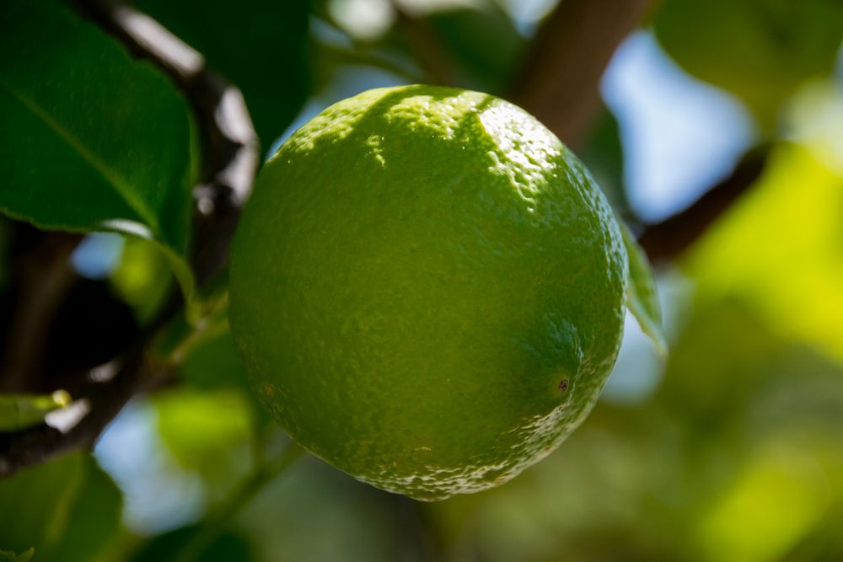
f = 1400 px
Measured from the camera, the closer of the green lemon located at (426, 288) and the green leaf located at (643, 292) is the green lemon.
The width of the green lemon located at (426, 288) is 0.062 m.
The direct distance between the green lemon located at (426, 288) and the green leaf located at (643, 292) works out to 0.056 m.
